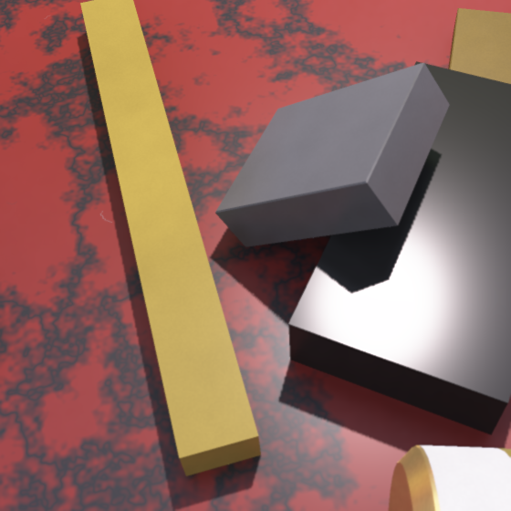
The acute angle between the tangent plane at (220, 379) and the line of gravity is 90°.
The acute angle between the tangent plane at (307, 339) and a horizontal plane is 90°.
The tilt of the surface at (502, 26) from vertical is 90°.
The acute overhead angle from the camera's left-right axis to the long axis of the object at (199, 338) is 75°.
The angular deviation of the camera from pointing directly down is 36°.
